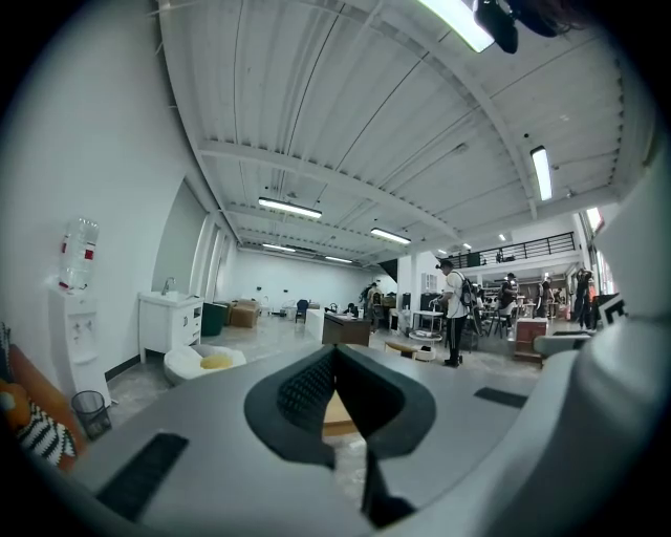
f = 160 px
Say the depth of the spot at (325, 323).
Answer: 2.70 metres
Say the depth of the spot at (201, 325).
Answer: 2.32 metres
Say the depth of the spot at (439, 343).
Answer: 3.38 metres
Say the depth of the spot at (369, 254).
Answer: 5.18 metres
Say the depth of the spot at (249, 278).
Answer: 4.65 metres
